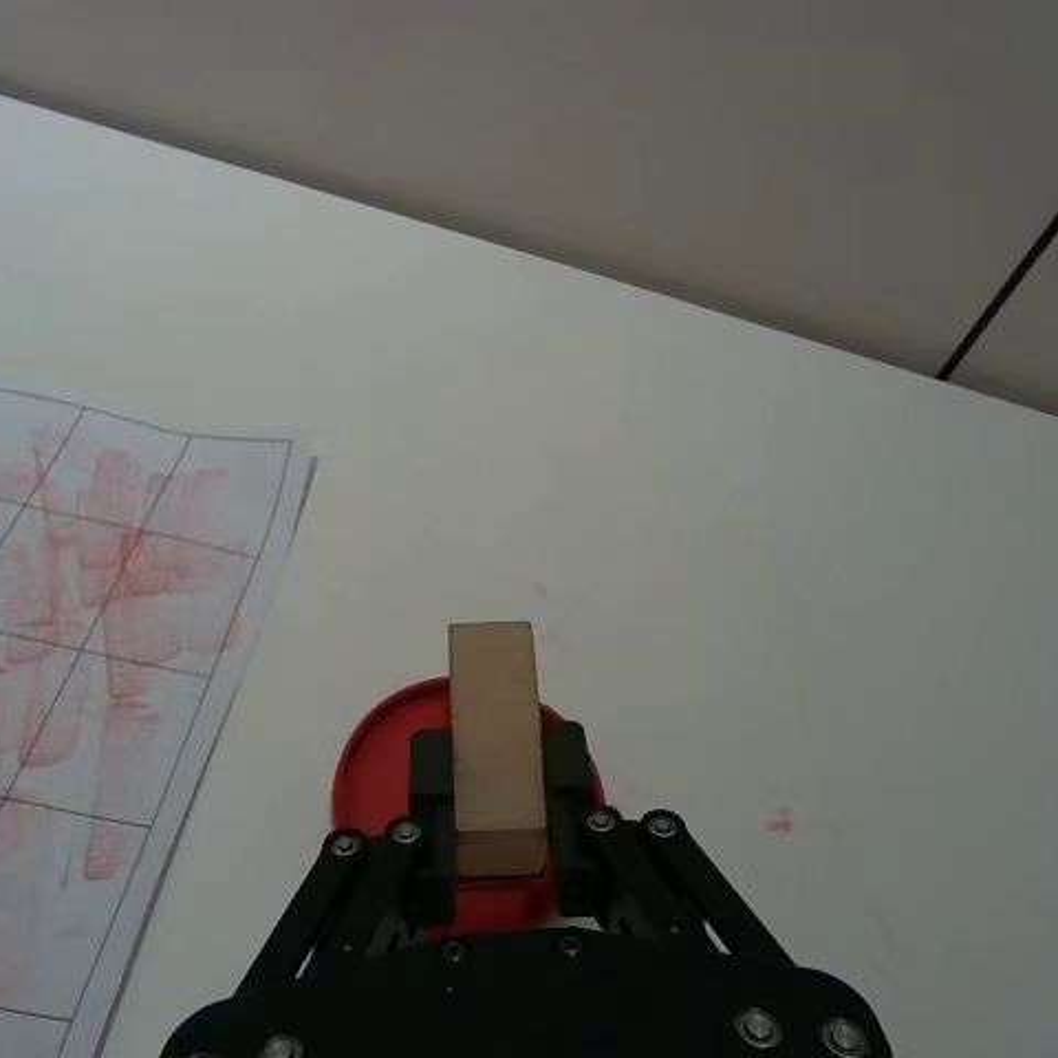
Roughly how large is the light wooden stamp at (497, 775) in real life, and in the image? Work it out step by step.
Actual size ≈ 5.0 cm
Endpoints: (491, 621), (502, 877)
Size in pixels = sqrt((502 - 491)^2 + (877 - 621)^2) = 256 px
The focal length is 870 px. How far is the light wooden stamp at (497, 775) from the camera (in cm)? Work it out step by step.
Distance from the camera = focal length * actual size / size in pixels = 870 * 5.0 / 256 = 17.0 cm
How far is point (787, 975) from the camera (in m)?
0.106
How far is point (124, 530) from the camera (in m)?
0.243
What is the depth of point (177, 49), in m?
0.326
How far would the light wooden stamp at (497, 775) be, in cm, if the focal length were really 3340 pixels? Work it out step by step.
Distance from the camera = focal length * actual size / size in pixels = 3340 * 5.0 / 256 = 65.2 cm
